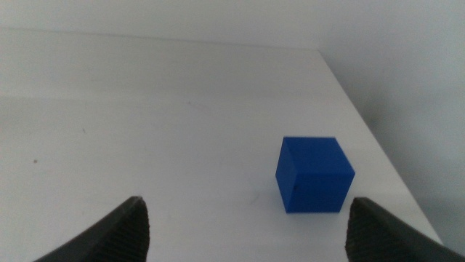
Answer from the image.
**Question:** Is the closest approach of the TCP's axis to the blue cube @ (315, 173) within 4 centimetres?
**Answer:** No.

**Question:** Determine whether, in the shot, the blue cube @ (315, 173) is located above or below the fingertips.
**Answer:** Above.

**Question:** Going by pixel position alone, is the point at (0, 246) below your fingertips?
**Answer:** Yes.

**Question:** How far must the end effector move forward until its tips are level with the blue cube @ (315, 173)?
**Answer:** About 14.2 centimetres.

